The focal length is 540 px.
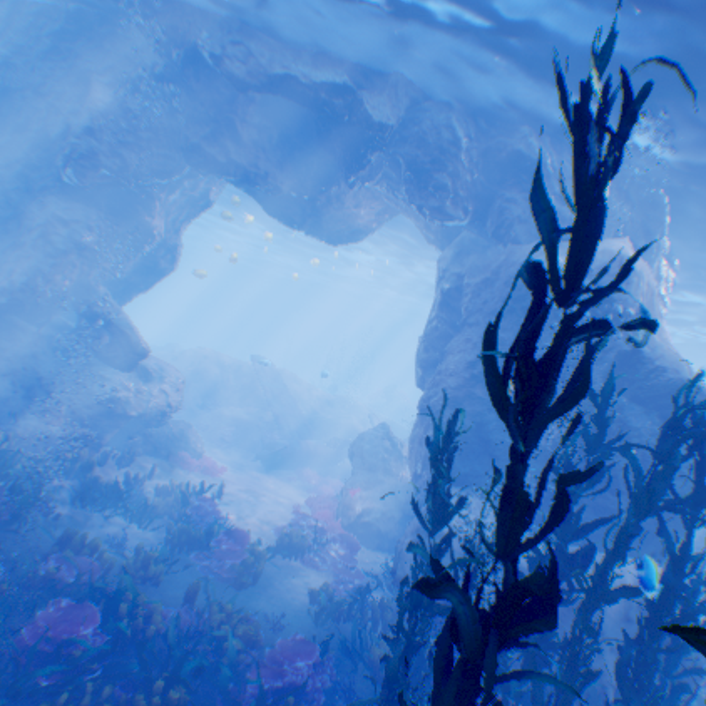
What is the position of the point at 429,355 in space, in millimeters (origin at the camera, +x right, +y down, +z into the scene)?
(2371, 160, 16315)

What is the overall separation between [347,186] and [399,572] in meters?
10.8

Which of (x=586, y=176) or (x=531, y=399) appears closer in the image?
(x=586, y=176)

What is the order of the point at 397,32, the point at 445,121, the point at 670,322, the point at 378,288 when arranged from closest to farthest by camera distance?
1. the point at 397,32
2. the point at 445,121
3. the point at 670,322
4. the point at 378,288

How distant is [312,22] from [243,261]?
61.6m

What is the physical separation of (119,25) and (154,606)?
15357mm

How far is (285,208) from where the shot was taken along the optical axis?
19072 mm

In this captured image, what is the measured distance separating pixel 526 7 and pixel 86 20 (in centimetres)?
1249

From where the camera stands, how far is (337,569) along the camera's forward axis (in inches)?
534

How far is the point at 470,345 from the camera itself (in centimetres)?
1398

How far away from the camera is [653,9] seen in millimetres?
9127

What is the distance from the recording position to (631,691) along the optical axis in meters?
6.19

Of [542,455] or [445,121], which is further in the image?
[445,121]

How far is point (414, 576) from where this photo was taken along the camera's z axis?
6.52m

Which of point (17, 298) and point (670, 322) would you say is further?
point (670, 322)

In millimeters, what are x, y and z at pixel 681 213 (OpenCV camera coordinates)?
(9976, -4136, 16155)

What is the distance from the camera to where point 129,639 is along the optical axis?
28.4 feet

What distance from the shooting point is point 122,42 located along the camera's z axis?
16177mm

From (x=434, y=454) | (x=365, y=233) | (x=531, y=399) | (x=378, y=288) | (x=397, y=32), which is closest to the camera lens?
(x=531, y=399)

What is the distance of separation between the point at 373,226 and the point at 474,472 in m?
9.67

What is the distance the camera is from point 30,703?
727 cm

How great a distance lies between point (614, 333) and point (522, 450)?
955 centimetres

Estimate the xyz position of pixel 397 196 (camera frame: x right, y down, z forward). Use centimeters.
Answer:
(143, -474, 1697)
